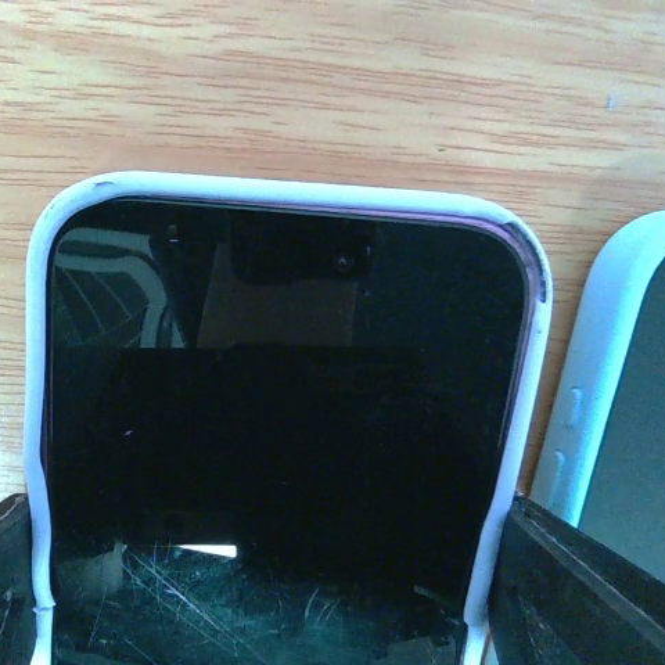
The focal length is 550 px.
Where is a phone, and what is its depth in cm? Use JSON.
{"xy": [283, 374], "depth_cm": 8.2}
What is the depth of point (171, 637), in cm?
9.0
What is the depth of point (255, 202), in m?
0.077
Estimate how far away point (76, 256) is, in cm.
7.7
